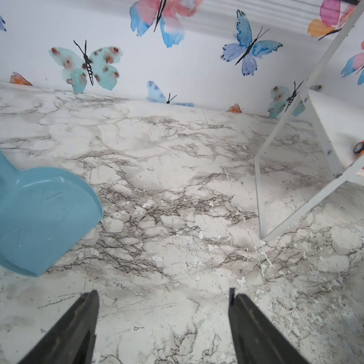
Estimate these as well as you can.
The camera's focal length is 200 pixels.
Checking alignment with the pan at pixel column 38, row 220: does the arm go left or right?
left
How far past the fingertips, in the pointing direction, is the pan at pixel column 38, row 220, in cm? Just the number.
17.3
